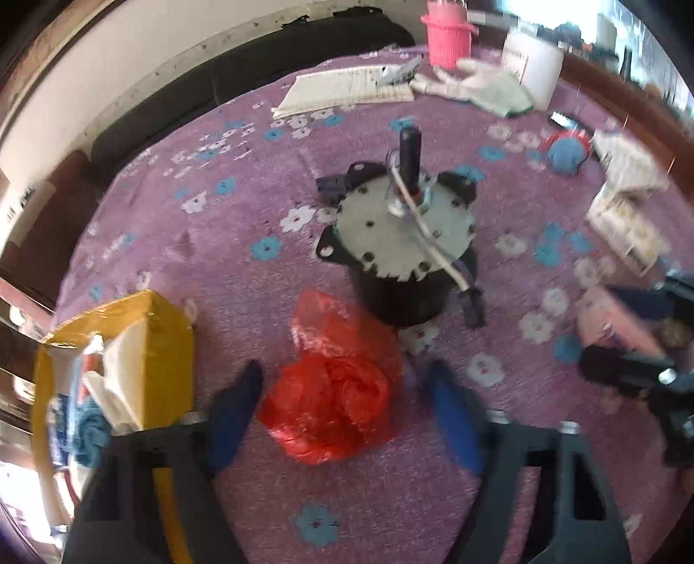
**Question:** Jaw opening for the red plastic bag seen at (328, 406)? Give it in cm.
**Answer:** 4.4 centimetres

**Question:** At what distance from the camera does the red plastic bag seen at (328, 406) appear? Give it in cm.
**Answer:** 9.2 centimetres

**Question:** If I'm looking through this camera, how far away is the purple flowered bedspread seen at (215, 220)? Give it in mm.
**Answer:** 207 millimetres

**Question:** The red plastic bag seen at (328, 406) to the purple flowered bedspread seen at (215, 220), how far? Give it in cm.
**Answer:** 18.8 centimetres

